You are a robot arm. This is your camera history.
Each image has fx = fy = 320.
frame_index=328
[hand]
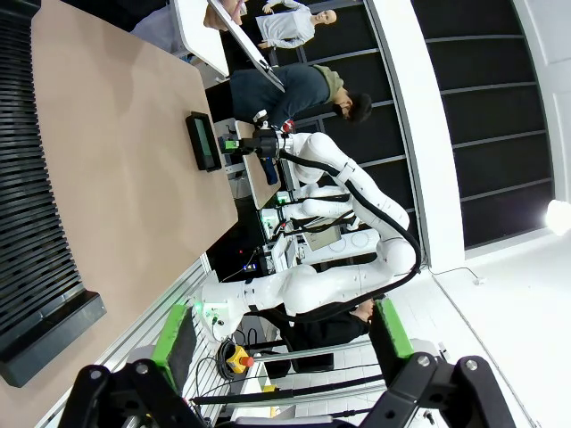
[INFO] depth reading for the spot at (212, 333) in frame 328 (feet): 3.3
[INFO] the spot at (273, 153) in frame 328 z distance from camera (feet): 3.3
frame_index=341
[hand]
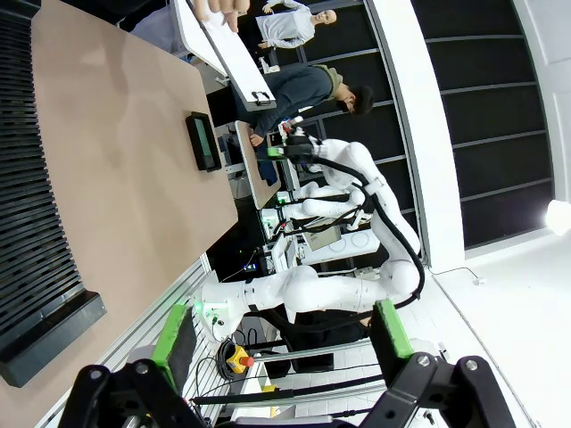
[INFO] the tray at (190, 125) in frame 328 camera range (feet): 2.9
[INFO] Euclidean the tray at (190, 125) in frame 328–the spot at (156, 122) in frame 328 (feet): 0.6
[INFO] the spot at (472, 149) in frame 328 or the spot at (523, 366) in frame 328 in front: spot at (523, 366) in frame 328
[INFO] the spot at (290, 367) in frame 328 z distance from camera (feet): 9.8
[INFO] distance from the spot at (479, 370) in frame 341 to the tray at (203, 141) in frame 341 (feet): 3.2
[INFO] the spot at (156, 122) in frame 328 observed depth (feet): 2.4
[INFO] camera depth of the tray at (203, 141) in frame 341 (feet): 3.1
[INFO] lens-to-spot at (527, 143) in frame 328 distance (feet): 13.8
